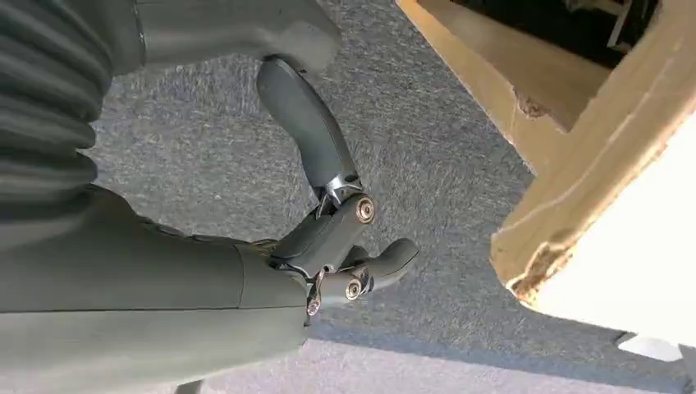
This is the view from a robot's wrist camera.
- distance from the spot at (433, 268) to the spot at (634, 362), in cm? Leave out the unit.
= 101.8
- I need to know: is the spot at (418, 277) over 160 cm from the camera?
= no
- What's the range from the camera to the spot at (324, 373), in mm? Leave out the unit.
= 1441
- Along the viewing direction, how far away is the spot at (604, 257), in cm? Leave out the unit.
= 5.3
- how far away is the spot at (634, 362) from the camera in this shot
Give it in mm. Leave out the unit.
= 1394
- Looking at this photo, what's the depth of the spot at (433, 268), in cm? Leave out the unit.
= 109.0
